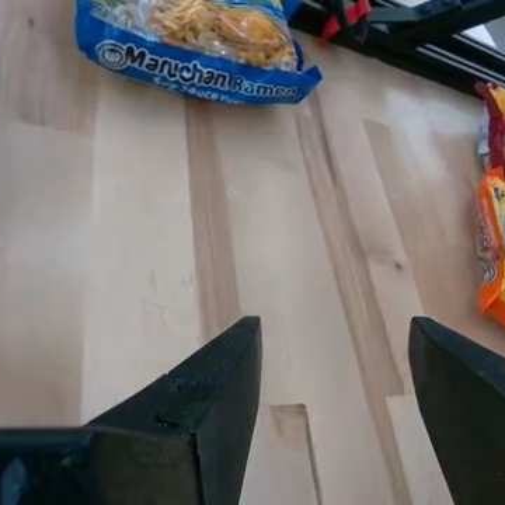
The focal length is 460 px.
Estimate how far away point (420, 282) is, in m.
0.263
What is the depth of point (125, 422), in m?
0.059
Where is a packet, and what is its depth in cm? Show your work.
Pixel: (212, 49)
Endpoints: (82, 51), (300, 51)
Span in pixels = 300 − 82 = 218 px
Actual span ≈ 11.3 cm
Distance from the camera = focal length × actual span ÷ span in pixels = 460 × 11.3 ÷ 218 = 23.8 cm
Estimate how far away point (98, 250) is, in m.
0.180
